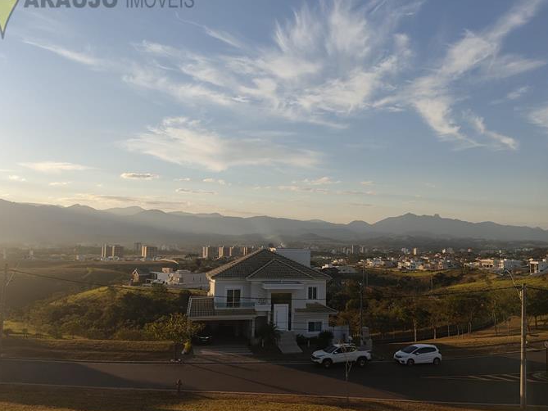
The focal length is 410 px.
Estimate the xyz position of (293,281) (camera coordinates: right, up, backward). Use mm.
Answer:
(1463, -5595, -29807)

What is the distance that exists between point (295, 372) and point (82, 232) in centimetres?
2692

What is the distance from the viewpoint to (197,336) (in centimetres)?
2745

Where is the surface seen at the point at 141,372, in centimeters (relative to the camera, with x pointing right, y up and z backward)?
(-658, -830, -2036)

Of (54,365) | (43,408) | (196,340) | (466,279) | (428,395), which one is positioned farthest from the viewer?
(466,279)

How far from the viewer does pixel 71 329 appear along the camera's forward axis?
3098 cm

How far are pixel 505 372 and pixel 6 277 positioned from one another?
2406 cm

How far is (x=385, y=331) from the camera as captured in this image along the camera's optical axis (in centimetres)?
3502

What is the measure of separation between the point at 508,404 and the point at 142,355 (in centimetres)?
1856

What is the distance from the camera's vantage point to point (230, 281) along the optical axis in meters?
29.7

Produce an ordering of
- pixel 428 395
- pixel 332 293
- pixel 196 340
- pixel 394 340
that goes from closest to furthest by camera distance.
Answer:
pixel 428 395, pixel 196 340, pixel 394 340, pixel 332 293

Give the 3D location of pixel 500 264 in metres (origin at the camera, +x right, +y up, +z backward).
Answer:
(42.88, -11.12, -75.56)

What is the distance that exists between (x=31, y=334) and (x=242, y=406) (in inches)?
833

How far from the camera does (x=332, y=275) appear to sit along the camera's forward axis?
214 feet

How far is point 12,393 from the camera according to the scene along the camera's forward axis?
617 inches

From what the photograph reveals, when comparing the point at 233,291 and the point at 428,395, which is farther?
the point at 233,291

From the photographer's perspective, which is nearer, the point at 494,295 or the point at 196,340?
the point at 196,340

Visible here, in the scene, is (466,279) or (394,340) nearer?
(394,340)

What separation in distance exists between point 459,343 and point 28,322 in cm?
3362

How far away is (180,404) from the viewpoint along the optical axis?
48.5 ft

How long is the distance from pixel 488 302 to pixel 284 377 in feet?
73.3

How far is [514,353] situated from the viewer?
971 inches

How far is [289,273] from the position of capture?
3008 centimetres
